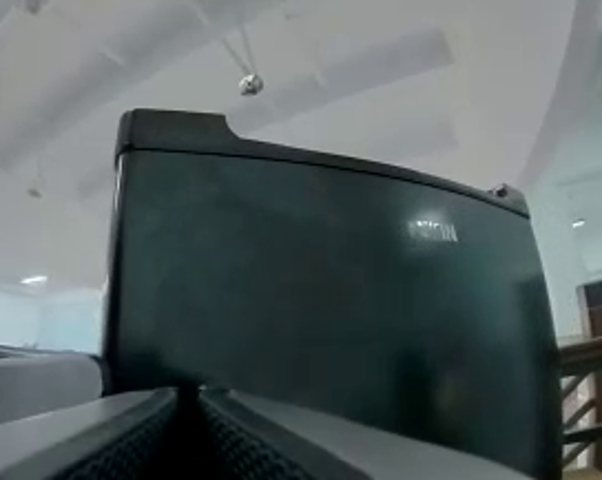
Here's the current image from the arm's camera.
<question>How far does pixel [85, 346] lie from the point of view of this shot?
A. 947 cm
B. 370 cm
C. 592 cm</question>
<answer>C</answer>
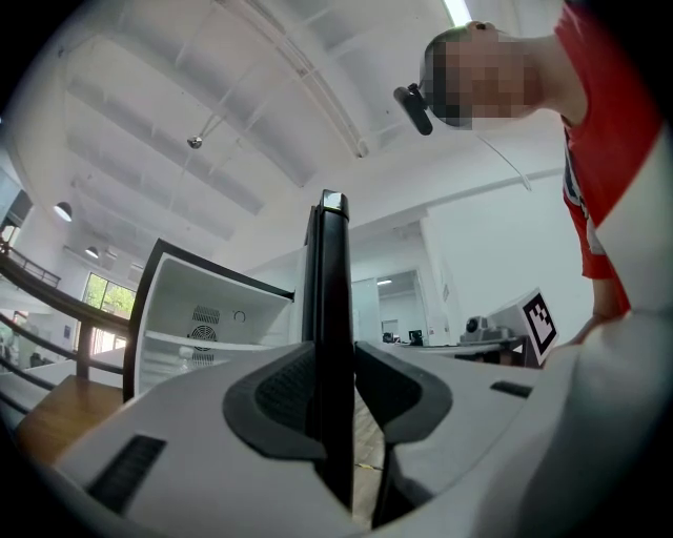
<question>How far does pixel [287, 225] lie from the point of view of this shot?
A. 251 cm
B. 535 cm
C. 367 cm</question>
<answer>A</answer>
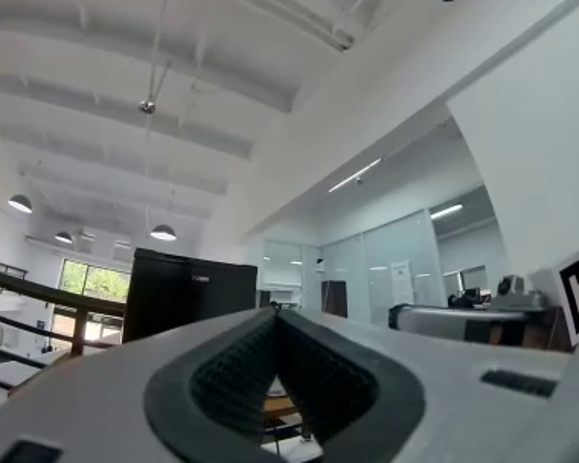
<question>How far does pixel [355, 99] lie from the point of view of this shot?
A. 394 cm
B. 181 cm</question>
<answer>B</answer>
